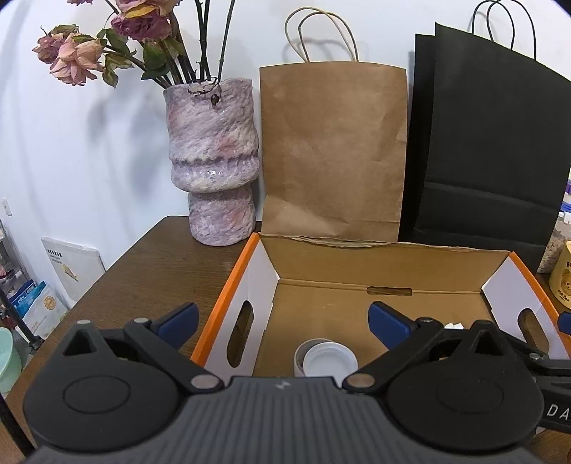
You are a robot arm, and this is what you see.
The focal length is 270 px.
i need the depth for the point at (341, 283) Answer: ~31.4 centimetres
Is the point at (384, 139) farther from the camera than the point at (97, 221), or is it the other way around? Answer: the point at (97, 221)
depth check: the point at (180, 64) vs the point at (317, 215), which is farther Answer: the point at (317, 215)
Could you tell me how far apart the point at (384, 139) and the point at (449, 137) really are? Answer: ~8.8 centimetres
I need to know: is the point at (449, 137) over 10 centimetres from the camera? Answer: yes
